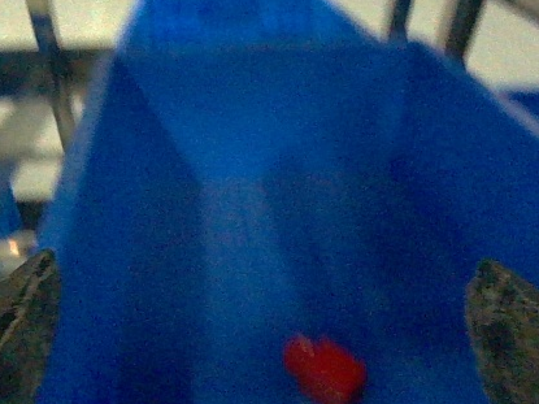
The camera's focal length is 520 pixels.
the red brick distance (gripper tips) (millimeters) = 307
